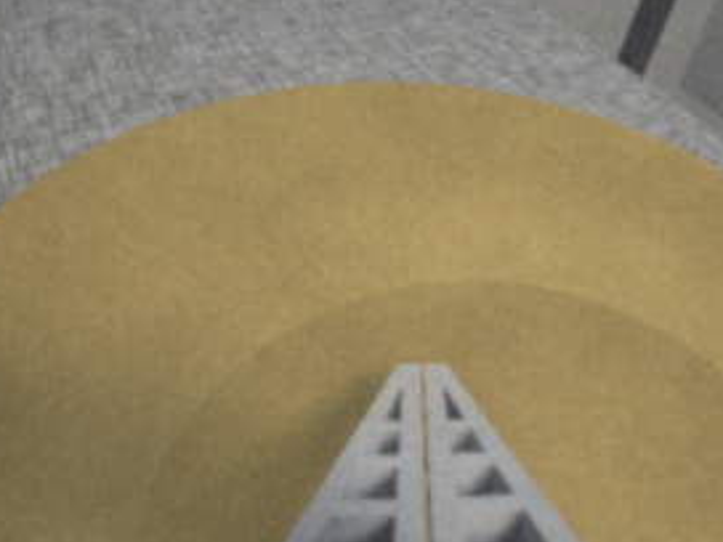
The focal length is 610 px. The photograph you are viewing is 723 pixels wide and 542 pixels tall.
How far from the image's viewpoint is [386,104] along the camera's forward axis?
0.518 ft

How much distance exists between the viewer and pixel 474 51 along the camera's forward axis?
0.771 ft

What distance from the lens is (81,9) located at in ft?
0.723

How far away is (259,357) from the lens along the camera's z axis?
12.3 cm

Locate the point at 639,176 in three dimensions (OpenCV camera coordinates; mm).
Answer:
(78, -26, 159)

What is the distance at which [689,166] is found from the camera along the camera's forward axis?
159 mm

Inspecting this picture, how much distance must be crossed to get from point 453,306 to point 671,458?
0.197 ft

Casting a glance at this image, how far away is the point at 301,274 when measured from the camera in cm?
13.5

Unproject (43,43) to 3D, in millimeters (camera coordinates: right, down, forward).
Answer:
(-122, -82, 200)

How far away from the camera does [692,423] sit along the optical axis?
123 mm

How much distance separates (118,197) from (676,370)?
13.4cm

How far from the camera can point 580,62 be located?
24.6 cm

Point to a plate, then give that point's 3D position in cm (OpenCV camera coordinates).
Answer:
(235, 365), at (-2.5, 1.9, 12.1)
